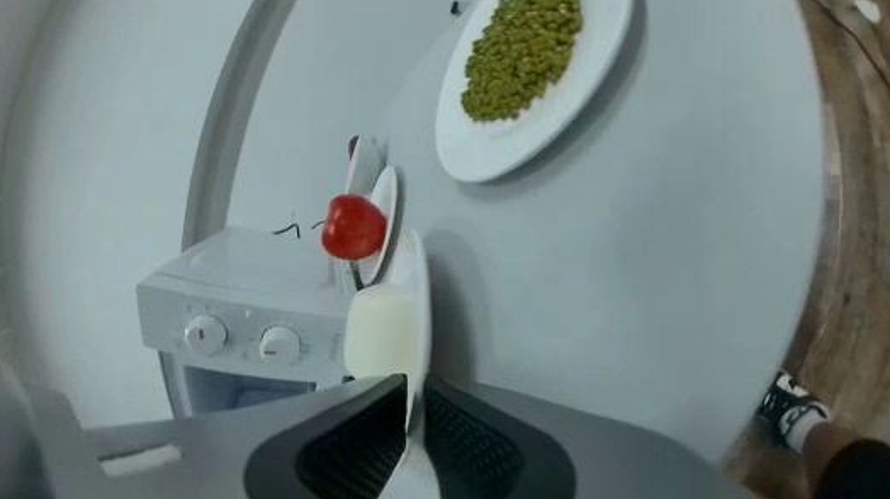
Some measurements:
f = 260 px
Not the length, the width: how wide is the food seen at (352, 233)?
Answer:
The physical width of the food seen at (352, 233) comes out to 0.070 metres.
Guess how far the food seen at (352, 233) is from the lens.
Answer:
The distance between the camera and the food seen at (352, 233) comes out to 0.284 metres.
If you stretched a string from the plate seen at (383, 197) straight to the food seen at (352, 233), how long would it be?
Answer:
The actual distance between the plate seen at (383, 197) and the food seen at (352, 233) is close to 0.074 metres.
